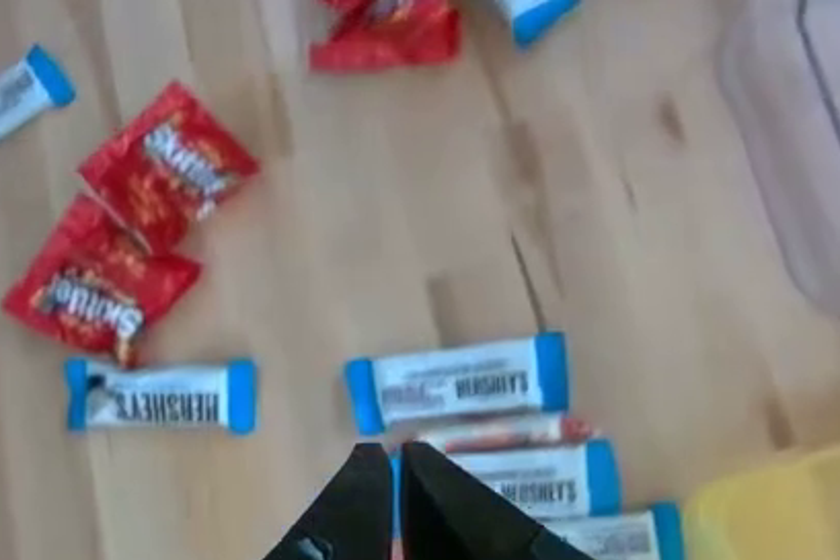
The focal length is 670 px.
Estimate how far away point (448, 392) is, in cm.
29.2
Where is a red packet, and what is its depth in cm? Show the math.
Pixel: (171, 167)
Edges: (116, 216), (218, 124)
Size in pixels = √((218 - 116)² + (216 - 124)²) = 137 px
Actual size ≈ 6.9 cm
Distance from the camera = focal length · actual size / size in pixels = 670 · 6.9 / 137 = 33.7 cm
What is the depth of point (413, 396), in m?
0.294
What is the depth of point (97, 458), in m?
0.323
